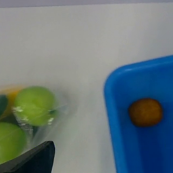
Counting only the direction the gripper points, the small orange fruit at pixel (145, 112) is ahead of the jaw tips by 0.188 meters.
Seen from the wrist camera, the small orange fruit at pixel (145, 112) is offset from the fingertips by 0.058 meters to the right.
